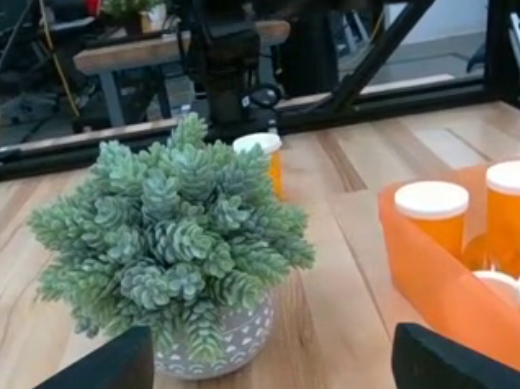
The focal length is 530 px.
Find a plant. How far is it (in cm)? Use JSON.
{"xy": [172, 236], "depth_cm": 25.6}
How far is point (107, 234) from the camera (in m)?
0.264
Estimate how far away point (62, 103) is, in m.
3.606
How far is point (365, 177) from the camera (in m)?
0.561
